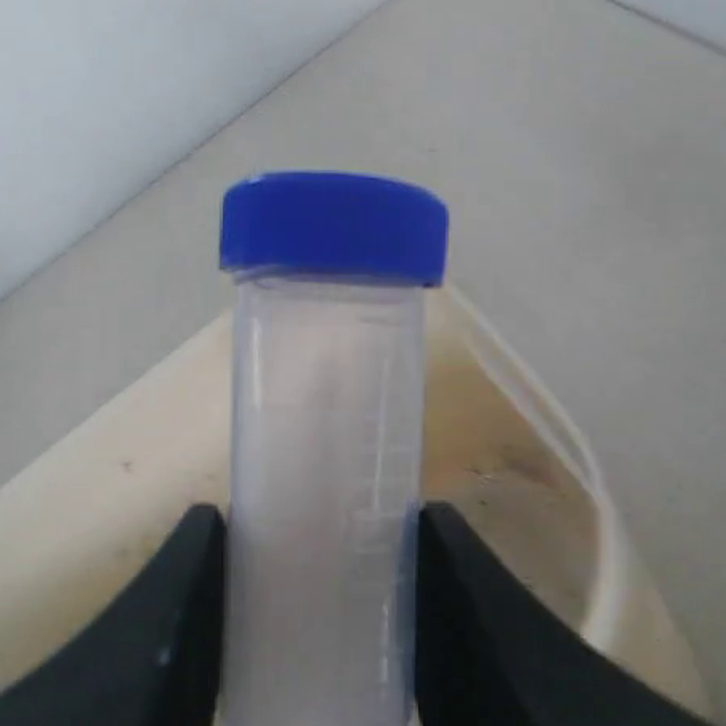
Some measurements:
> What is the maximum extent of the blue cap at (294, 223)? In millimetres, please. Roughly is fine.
28 mm.
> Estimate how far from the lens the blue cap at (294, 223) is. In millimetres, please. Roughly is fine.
92 mm.
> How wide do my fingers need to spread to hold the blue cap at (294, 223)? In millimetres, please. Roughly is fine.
12 mm.
